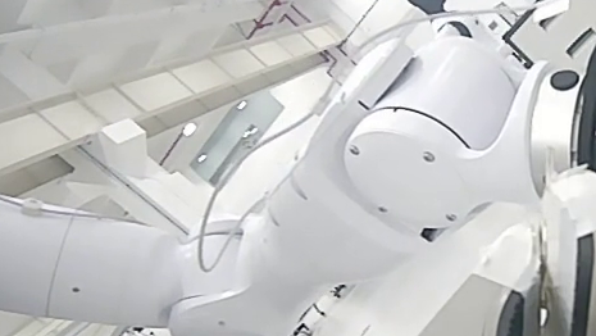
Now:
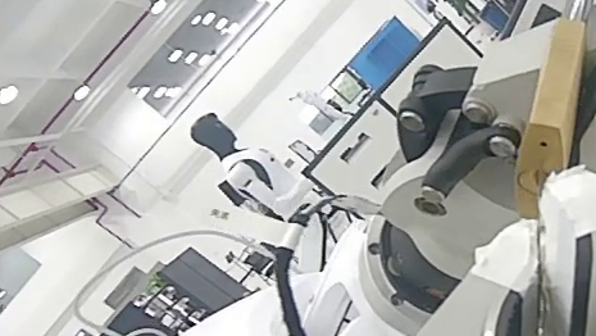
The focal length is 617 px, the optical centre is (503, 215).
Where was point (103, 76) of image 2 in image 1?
out of view
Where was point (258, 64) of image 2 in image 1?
out of view
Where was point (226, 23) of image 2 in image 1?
out of view
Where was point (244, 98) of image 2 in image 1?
out of view
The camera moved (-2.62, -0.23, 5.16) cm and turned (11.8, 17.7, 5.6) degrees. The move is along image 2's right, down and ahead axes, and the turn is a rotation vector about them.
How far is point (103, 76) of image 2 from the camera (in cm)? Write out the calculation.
Same point in image 1: out of view, so can't triangulate
Depth by eye ≈ 520.6 cm
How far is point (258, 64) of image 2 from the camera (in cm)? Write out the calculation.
Same point in image 1: out of view, so can't triangulate
Depth by eye ≈ 535.8 cm
